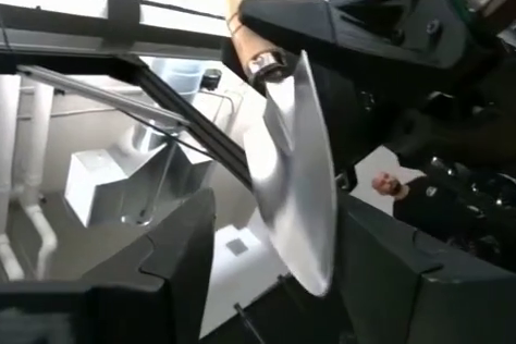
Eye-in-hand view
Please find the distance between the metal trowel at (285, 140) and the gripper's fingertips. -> About 22 mm.
